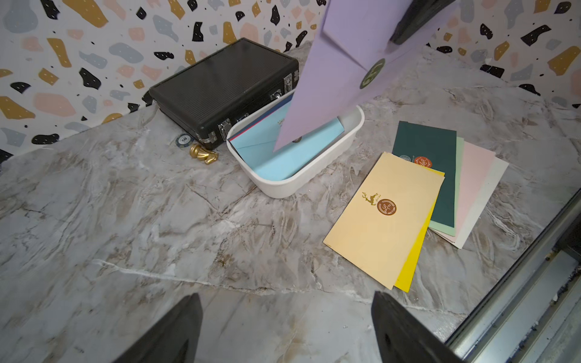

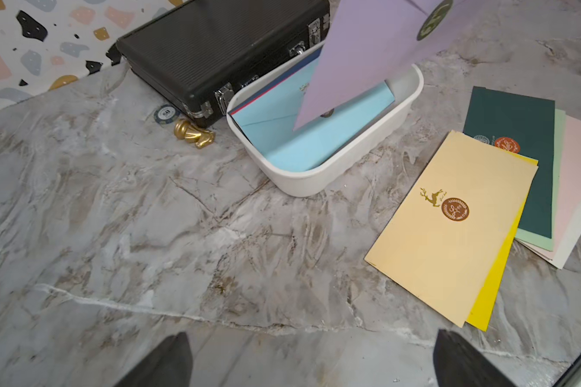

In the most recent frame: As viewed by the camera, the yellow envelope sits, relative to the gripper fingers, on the right.
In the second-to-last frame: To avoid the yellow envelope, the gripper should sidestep left.
